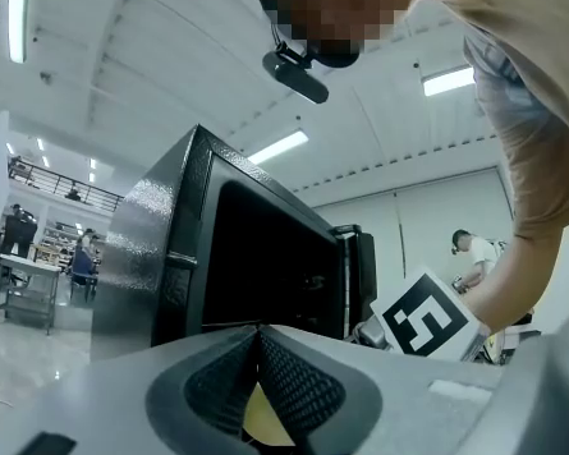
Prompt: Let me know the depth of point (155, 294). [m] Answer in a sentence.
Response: That's 0.094 m.

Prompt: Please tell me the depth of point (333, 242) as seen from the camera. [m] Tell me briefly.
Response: Depth: 0.367 m.

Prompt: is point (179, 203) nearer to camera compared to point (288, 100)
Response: yes

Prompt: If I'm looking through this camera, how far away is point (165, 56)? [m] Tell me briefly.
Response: Somewhere near 1.291 m.

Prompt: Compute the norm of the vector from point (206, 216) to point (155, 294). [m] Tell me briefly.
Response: Just about 0.062 m.

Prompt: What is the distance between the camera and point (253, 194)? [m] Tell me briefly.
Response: About 0.187 m from the camera.

